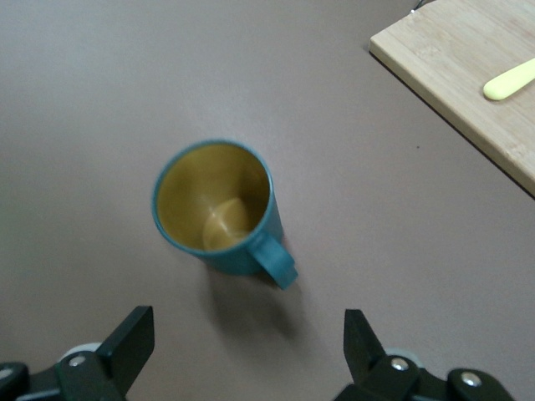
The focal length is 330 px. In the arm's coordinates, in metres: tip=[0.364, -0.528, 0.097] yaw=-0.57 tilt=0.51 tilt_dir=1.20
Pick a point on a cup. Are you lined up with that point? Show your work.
Cup: pixel (214, 204)
Where the gripper would land: (273, 332)
Gap right in the image ≈ -0.051 m
Gap up in the image ≈ 0.111 m
Image right, in the arm's axes = (cos(yaw), sin(yaw)) = (cos(-0.57), sin(-0.57)) = (0.842, -0.540)
Image up, in the arm's axes = (-sin(yaw), cos(yaw)) = (0.540, 0.842)
Move = gap right × image right + gap up × image up = -0.051 × (0.842, -0.540) + 0.111 × (0.540, 0.842) = (0.017, 0.121) m
Goal = tip + move = (0.364, -0.528) + (0.017, 0.121) = (0.381, -0.407) m
Length of the move = √(0.017² + 0.121²) = 0.122 m
Lined up (within 0.02 m)? 0.122 ≥ 0.02, so no
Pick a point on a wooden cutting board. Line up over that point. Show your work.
Wooden cutting board: pixel (450, 46)
Where the gripper would land: (273, 332)
Gap right in the image ≈ 0.190 m
Gap up in the image ≈ 0.269 m
Image right, in the arm's axes = (cos(yaw), sin(yaw)) = (cos(-0.57), sin(-0.57)) = (0.842, -0.540)
Image up, in the arm's axes = (-sin(yaw), cos(yaw)) = (0.540, 0.842)
Move = gap right × image right + gap up × image up = 0.190 × (0.842, -0.540) + 0.269 × (0.540, 0.842) = (0.305, 0.124) m
Goal = tip + move = (0.364, -0.528) + (0.305, 0.124) = (0.669, -0.404) m
Length of the move = √(0.305² + 0.124²) = 0.329 m
Lined up before the move (within 0.02 m)? 0.329 ≥ 0.02, so no
